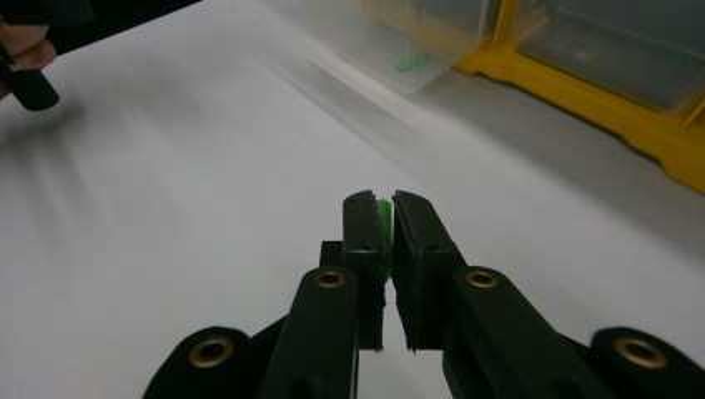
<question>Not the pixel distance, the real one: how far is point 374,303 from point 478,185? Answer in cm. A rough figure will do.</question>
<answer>About 15 centimeters</answer>
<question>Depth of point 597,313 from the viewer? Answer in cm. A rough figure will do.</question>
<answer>About 16 centimeters</answer>
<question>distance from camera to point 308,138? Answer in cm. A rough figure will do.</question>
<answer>About 25 centimeters</answer>
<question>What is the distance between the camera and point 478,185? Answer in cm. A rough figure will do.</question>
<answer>About 21 centimeters</answer>
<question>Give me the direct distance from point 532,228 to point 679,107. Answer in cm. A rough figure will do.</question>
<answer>About 10 centimeters</answer>
